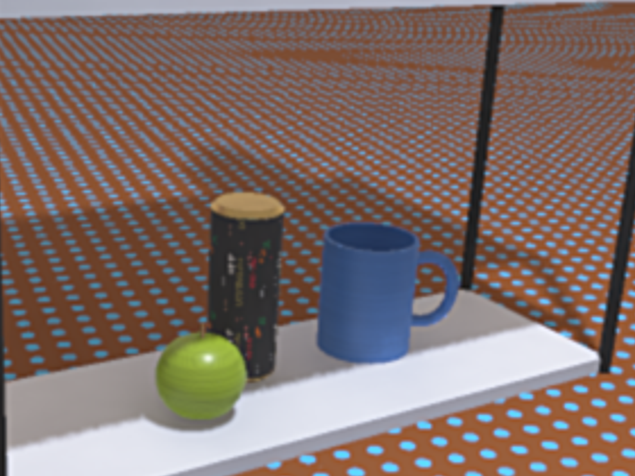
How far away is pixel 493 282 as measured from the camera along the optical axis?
45.12 inches

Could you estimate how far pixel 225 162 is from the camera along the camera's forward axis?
151.2cm

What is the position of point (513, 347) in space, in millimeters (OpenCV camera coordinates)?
(161, 90, 961)

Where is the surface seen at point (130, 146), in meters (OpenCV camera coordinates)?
(-0.249, -0.122, 1.558)

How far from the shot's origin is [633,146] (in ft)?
2.942

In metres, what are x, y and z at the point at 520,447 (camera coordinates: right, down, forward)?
(0.143, 0.148, 0.824)

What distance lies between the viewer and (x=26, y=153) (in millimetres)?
1492

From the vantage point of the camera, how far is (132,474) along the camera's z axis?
72.9 cm

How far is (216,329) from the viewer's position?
2.798 feet

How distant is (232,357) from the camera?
791 millimetres

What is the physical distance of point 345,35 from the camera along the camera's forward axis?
8.567 feet

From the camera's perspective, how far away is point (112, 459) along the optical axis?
29.39 inches
